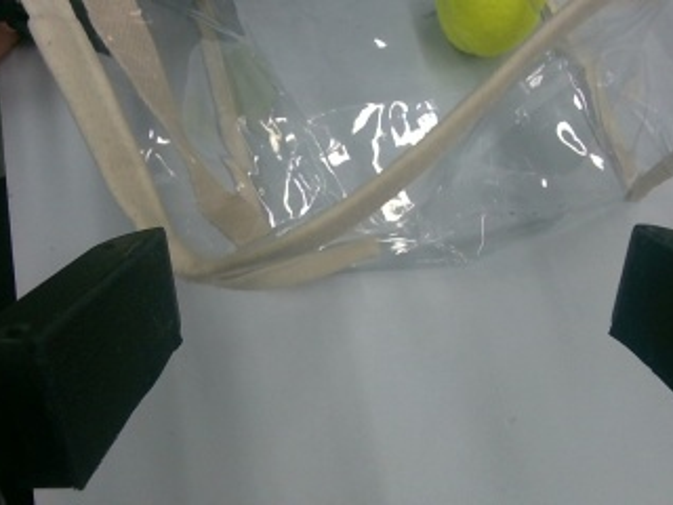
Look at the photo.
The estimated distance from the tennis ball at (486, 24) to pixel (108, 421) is 0.289 m.
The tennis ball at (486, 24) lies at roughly 0.272 m from the camera.
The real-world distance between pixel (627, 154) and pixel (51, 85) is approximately 0.379 m.
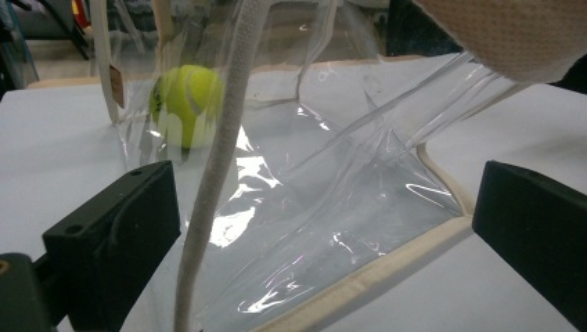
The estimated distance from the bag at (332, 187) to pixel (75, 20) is 3.458 m.
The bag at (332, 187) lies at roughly 0.231 m from the camera.
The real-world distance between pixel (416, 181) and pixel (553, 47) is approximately 0.186 m.
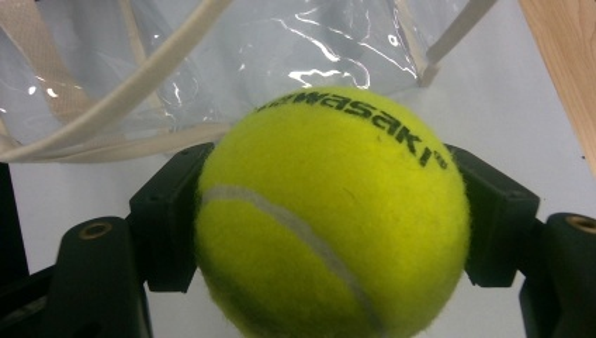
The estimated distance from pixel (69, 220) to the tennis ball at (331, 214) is 0.288 m.
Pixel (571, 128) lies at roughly 0.283 m from the camera.
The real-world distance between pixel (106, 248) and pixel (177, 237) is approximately 0.015 m.
